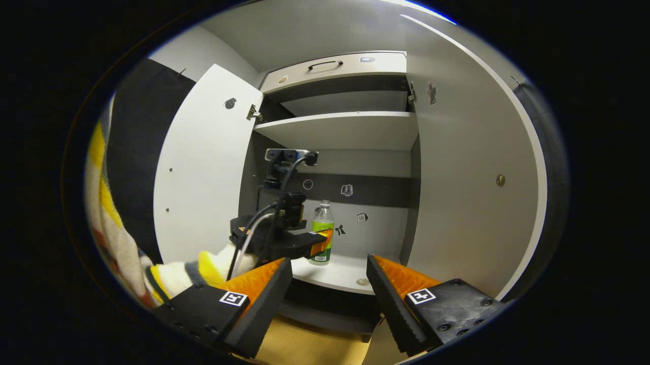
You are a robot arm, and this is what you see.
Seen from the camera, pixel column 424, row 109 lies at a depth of 8.6 inches.
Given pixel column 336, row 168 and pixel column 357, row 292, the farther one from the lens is pixel column 336, row 168.
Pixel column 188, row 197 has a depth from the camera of 10.8 inches.
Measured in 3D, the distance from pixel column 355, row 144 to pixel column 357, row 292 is 19.7 inches.
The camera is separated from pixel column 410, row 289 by 2.9 inches.
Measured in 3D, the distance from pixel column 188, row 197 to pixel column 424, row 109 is 20.9 inches.
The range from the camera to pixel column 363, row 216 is 20.7 inches.
